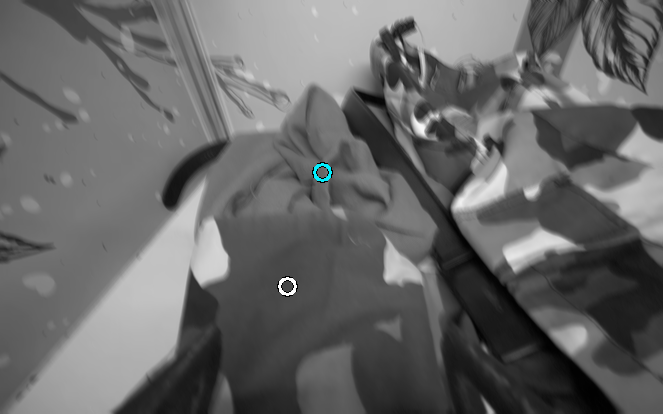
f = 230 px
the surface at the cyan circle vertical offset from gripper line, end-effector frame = up by 1.0 centimetres
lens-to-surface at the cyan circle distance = 22.8 centimetres
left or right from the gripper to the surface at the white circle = left
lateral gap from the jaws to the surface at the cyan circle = left by 0.7 centimetres
